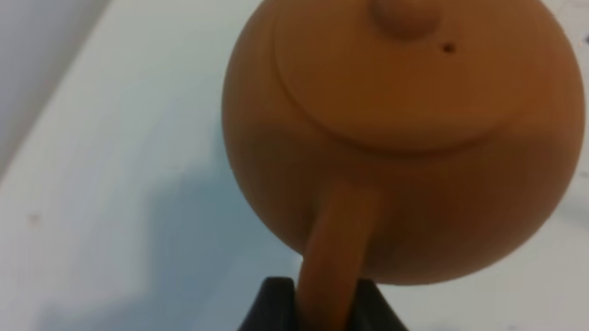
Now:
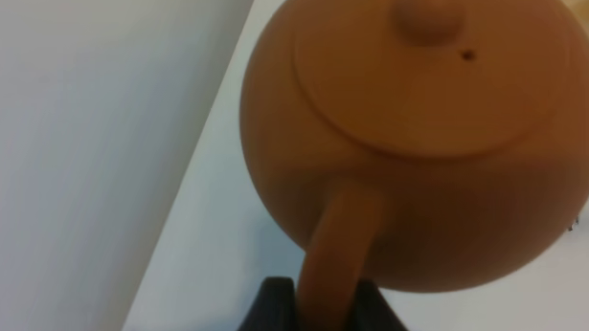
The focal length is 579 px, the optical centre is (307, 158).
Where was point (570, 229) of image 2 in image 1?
hidden
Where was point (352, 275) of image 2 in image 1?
on the gripper
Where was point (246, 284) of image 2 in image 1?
[120, 153]
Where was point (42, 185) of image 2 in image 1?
out of view
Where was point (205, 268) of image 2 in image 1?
[84, 135]
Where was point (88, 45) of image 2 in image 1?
out of view
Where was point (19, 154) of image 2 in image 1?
out of view
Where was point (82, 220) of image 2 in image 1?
out of view
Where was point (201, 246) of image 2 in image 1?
[83, 116]
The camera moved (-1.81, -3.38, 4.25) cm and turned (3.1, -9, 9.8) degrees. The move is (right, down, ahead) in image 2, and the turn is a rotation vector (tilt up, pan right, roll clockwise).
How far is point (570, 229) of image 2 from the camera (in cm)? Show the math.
Match in image 1: hidden, so can't triangulate
Depth by eye ≈ 22.8 cm
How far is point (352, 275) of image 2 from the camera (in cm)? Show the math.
Match in image 1: it moves with the camera, so can't triangulate
Depth by eye ≈ 9.9 cm
